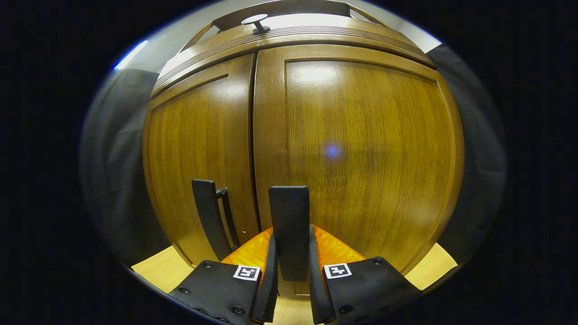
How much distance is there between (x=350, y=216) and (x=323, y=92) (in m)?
0.14

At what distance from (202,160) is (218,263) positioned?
139 mm

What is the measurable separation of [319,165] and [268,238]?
0.09 meters

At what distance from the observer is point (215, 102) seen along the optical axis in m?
0.14

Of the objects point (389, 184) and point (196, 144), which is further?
point (196, 144)

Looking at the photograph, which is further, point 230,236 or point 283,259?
point 230,236

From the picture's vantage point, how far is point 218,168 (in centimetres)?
15.4

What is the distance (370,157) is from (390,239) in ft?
0.40

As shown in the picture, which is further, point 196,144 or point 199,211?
point 196,144

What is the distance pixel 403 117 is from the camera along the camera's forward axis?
107mm

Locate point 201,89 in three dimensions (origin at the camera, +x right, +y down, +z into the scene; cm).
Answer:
(-12.2, -11.9, 14.5)

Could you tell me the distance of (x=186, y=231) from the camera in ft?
0.63

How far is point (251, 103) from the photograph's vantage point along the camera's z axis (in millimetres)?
134

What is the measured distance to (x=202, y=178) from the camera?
161mm

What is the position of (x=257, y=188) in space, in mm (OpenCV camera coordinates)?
(-33, 26, 142)

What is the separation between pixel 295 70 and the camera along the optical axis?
12.2 centimetres

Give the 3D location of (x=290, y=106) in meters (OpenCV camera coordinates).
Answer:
(0.001, -0.065, 0.127)

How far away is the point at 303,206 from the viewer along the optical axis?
101 mm

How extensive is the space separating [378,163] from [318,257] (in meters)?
0.11

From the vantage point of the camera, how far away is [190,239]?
194mm

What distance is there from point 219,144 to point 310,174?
106 millimetres
